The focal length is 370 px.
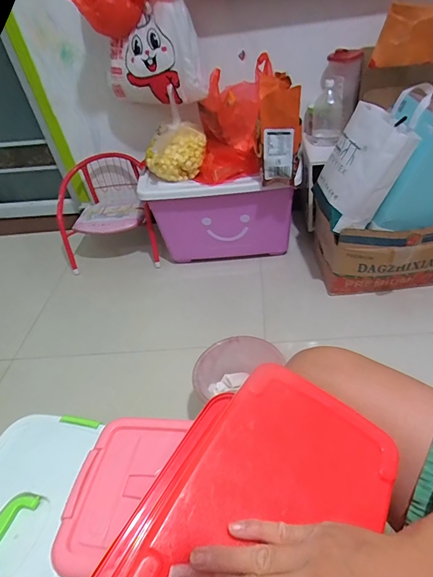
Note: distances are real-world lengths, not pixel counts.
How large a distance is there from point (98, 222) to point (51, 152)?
636 mm

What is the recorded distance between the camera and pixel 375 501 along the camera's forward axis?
28.5 centimetres

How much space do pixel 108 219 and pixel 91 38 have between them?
2.145 feet

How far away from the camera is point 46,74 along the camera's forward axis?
1.571m

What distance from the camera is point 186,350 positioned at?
1.158m

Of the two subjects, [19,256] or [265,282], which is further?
[19,256]

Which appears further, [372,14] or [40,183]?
[40,183]

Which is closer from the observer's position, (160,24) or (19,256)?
(160,24)

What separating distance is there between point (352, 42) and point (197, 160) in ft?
3.073

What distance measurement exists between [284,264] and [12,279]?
4.925 feet

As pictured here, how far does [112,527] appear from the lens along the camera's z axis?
16.94 inches

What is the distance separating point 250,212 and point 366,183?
1.501 ft

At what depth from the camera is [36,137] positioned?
195.9 cm

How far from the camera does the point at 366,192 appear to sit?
1.019 m

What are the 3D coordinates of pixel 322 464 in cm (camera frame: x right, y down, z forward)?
(9.0, 14.9, 29.9)

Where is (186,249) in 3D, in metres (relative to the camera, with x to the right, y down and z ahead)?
(-0.114, -0.152, 1.533)

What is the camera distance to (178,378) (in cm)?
112.5

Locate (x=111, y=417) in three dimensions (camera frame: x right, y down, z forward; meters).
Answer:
(-0.293, 0.367, 1.057)

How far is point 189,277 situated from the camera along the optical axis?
1.541 metres

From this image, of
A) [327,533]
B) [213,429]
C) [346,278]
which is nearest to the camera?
[327,533]

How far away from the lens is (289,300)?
1.332 meters

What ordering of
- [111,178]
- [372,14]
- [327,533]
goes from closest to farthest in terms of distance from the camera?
[327,533] < [372,14] < [111,178]

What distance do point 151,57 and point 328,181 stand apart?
0.734 m
